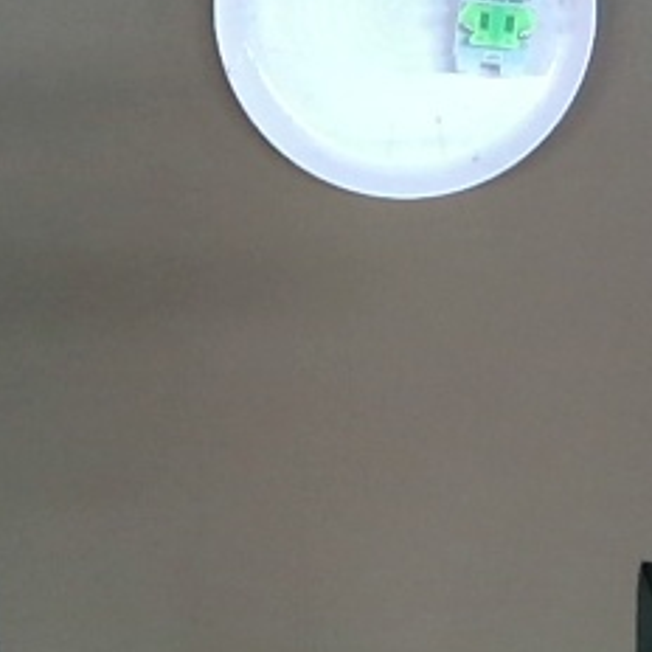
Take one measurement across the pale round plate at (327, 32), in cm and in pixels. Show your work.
Real size ≈ 18.7 cm
Edges: (214, 8), (597, 8)
Size in pixels = 597 - 214 = 383 px
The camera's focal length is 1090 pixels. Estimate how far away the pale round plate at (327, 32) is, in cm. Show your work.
Distance = focal length × real size / size in pixels = 1090 × 18.7 / 383 = 53.2 cm
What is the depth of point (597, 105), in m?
0.553
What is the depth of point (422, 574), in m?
0.621
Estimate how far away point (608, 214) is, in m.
0.568
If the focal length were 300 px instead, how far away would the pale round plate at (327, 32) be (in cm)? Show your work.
Distance = focal length × real size / size in pixels = 300 × 18.7 / 383 = 14.6 cm
